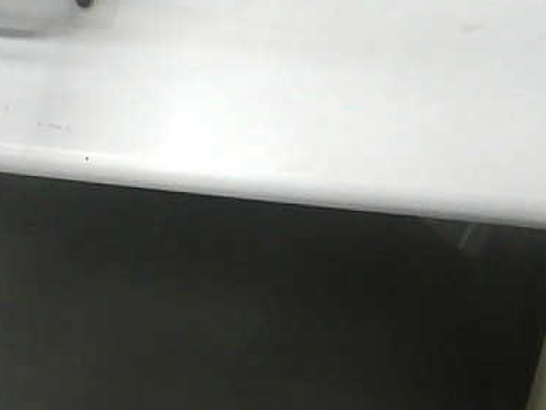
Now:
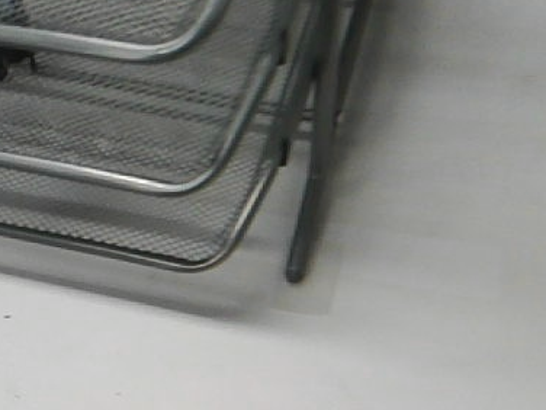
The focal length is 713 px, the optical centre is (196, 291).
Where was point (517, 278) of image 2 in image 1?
out of view
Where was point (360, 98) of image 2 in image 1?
out of view
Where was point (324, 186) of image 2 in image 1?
out of view
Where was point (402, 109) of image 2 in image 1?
out of view
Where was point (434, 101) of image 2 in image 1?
out of view
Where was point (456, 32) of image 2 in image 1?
out of view
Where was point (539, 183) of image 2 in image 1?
out of view
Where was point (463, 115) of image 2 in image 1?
out of view
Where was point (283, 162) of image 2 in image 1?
out of view
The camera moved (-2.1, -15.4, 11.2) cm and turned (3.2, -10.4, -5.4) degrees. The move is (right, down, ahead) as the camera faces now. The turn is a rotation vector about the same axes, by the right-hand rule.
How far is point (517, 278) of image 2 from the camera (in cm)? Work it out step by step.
Match in image 1: out of view, so can't triangulate
Depth by eye ≈ 34.8 cm
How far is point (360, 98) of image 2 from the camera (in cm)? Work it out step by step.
Match in image 1: out of view, so can't triangulate
Depth by eye ≈ 41.1 cm
